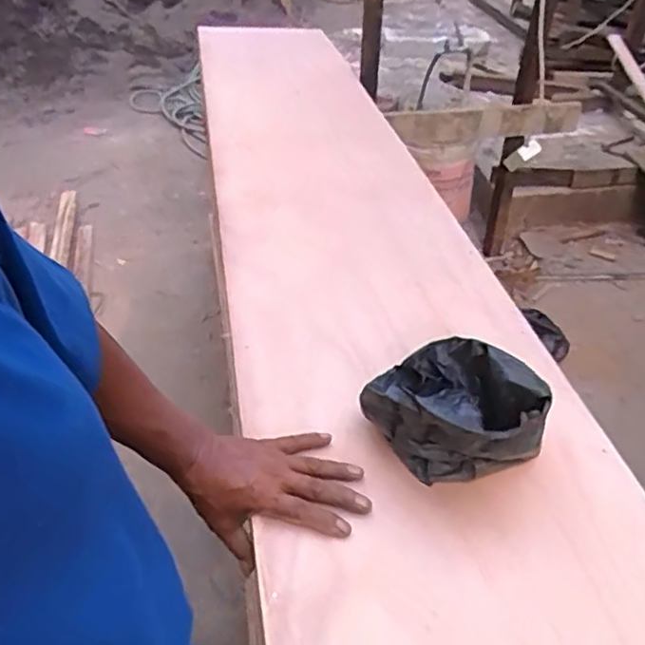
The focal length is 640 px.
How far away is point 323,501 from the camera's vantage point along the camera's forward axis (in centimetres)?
62.0

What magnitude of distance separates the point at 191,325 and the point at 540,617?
1677mm

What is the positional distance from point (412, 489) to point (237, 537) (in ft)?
0.603

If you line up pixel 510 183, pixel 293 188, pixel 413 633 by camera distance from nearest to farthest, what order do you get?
pixel 413 633 → pixel 293 188 → pixel 510 183

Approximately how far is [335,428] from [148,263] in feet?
6.092

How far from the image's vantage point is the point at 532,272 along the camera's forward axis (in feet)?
7.506

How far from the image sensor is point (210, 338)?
2.036 meters

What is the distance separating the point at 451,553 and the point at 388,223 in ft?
2.083

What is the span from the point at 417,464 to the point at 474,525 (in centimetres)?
8.1

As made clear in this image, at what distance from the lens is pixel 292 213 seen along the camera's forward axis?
3.647 ft

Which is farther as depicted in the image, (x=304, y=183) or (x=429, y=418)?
(x=304, y=183)

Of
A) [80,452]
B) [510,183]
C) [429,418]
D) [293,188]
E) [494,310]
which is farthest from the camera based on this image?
[510,183]

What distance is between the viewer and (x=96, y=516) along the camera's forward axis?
283 mm

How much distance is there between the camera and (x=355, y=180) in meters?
1.256

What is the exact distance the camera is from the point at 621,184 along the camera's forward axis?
95.03 inches

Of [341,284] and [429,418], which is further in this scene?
[341,284]

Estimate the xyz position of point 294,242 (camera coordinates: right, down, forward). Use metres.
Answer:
(-0.045, -0.127, 1.019)

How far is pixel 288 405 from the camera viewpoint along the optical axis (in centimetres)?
73.4

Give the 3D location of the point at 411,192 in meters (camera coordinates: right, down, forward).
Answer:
(0.168, -0.244, 1.201)

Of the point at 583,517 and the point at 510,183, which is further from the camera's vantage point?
the point at 510,183

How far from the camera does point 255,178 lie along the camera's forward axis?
1210mm

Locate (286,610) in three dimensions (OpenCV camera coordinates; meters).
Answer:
(-0.031, 0.245, 0.542)

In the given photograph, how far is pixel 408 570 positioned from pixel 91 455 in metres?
0.382
